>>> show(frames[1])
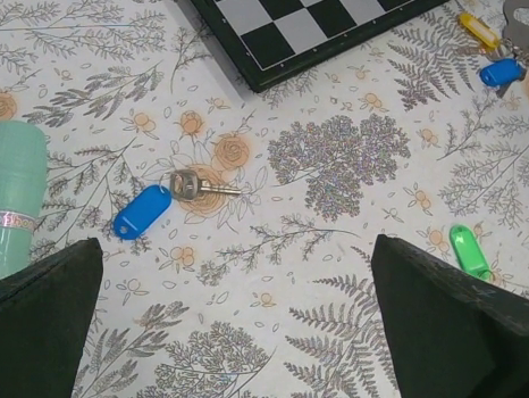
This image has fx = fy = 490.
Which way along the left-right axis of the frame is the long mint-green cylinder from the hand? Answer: left
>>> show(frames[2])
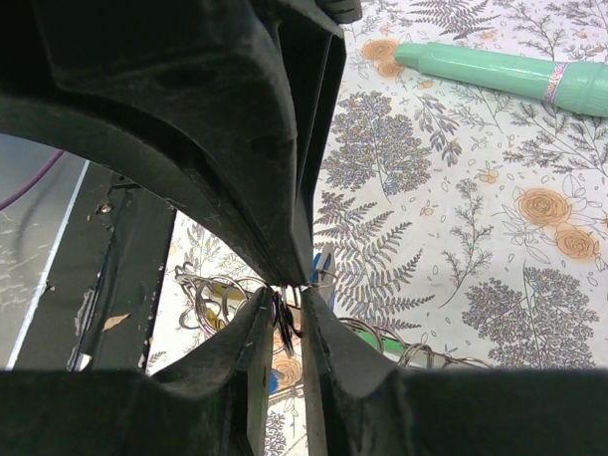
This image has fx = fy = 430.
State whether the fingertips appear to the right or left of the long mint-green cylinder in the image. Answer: left
